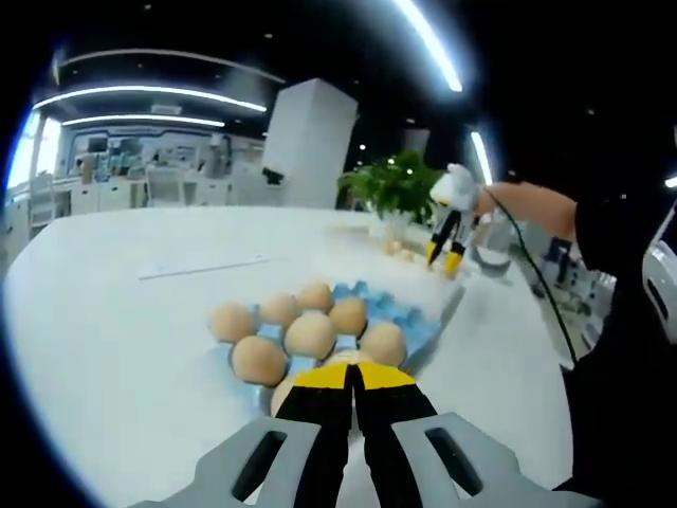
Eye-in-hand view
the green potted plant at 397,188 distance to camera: 68 cm.
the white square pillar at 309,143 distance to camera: 290 cm.
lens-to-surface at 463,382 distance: 20 cm.
